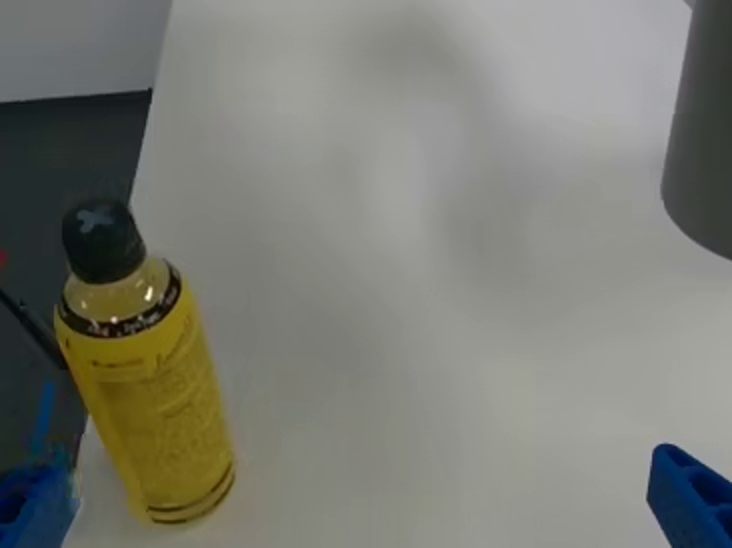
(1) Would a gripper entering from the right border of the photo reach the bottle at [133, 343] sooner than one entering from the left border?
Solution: No.
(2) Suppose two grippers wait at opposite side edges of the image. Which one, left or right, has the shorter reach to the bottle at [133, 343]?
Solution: Left.
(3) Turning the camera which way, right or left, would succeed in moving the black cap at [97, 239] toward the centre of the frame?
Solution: Left.
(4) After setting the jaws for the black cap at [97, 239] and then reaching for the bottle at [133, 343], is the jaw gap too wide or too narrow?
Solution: Too narrow.
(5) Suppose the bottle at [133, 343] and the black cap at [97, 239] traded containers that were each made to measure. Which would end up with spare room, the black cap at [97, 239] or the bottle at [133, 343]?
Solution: The black cap.
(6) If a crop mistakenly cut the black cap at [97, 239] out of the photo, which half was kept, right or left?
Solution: Right.
